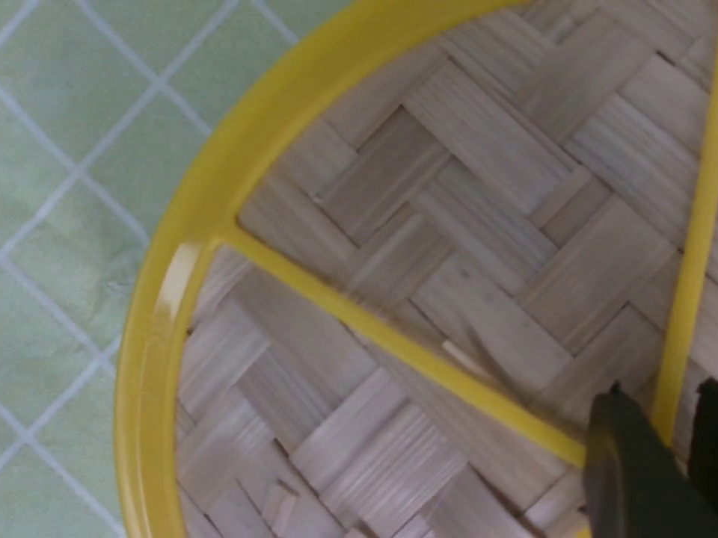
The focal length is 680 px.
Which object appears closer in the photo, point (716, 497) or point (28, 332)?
point (716, 497)

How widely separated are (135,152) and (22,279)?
2.39 inches

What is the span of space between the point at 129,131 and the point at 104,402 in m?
0.092

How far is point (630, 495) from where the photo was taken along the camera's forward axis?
8.1cm

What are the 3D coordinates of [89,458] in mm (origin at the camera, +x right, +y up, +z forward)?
(-93, -66, 241)

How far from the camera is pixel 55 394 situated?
0.794ft

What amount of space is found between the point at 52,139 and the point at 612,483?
21.6 cm

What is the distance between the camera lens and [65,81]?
23.6 cm

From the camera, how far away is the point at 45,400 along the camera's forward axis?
242 mm

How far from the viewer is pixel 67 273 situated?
240mm

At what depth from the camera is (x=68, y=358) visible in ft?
0.792

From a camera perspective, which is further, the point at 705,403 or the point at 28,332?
the point at 28,332

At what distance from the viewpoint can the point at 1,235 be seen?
24.3 cm

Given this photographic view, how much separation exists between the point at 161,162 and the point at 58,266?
2.05 inches

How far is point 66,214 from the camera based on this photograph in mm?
239

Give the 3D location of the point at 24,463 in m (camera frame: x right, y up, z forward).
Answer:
(-0.116, -0.068, 0.244)

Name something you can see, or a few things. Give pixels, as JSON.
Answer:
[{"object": "yellow spoke", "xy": [692, 246]}]
